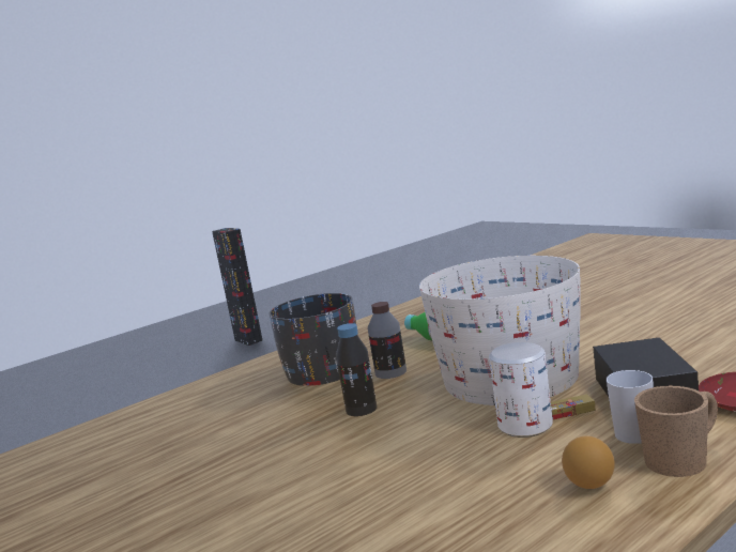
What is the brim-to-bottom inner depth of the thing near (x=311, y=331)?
about 0.121 metres
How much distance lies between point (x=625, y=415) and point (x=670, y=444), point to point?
about 0.092 metres
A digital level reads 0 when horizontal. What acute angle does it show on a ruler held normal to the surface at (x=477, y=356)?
about 6 deg
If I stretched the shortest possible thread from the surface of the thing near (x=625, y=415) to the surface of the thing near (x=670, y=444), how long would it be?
about 0.014 metres
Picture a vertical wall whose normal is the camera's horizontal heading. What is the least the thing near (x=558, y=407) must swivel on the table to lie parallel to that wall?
about 8 deg
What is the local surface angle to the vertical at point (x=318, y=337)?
about 1 deg
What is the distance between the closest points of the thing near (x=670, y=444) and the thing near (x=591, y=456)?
about 0.044 metres
